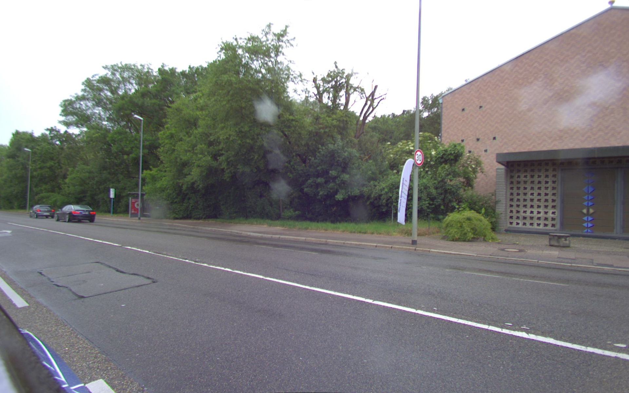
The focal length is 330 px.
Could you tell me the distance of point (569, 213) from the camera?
627 inches

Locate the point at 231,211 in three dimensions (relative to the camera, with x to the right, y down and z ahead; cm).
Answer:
(-653, 131, 2737)

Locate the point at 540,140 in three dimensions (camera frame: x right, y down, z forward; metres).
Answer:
(13.83, -3.21, 19.58)

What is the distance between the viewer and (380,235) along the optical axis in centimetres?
1536

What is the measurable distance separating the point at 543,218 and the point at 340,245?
1115 centimetres

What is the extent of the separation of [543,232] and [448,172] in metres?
5.01

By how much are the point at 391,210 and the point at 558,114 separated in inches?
448

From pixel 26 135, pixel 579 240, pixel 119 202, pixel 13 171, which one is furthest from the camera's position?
pixel 26 135

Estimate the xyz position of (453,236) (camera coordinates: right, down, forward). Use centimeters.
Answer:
(572, 159, 1296)

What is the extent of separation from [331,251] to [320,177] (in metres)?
10.1

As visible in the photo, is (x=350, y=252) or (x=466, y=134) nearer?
(x=350, y=252)

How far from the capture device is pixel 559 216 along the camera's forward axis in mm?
16071

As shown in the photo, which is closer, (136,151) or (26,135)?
(136,151)

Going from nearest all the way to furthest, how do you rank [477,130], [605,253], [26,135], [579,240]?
[605,253], [579,240], [477,130], [26,135]

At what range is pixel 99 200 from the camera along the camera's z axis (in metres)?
47.4

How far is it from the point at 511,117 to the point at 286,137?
14.7 m

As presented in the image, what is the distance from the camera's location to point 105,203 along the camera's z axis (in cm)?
4655

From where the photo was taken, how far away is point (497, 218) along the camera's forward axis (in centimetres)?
1661

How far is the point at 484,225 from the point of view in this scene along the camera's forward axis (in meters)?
12.9

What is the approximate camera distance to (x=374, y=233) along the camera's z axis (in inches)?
616

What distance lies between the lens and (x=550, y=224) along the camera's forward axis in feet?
53.4

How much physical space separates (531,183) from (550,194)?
0.94 m

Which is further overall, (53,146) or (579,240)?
(53,146)
